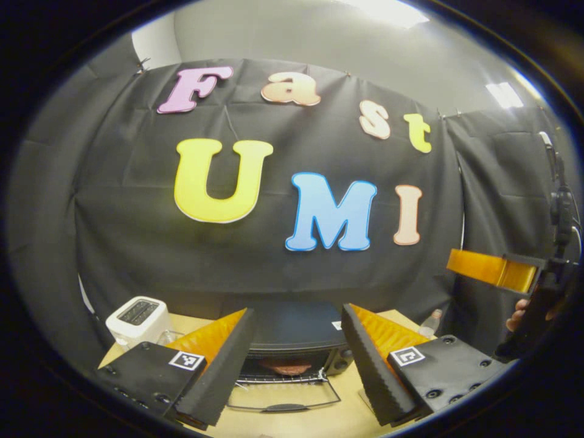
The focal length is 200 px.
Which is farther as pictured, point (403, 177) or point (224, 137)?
point (403, 177)

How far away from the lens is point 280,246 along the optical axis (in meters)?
0.693

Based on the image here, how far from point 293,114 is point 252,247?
24.19 inches

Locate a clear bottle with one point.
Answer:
(432,322)

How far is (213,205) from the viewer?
2.074 ft

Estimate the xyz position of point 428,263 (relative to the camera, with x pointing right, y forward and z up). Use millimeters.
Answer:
(737, 837, -265)

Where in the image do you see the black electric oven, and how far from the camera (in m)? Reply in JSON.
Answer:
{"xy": [292, 331], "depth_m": 0.396}

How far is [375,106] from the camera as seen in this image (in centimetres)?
76.7

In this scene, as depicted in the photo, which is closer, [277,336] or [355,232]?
[277,336]

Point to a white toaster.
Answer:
(139,317)

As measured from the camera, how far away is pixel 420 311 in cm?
78.2

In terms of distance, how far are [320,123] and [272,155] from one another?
26.8cm

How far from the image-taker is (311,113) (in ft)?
2.310

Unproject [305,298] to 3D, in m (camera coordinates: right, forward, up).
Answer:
(0.055, 0.715, -0.361)

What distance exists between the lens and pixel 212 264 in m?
0.635

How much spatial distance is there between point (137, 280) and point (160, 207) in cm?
36.2

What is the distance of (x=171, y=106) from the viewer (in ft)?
1.908

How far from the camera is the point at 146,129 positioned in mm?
558

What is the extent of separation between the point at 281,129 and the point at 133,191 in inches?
25.19

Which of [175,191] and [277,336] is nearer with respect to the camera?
[277,336]
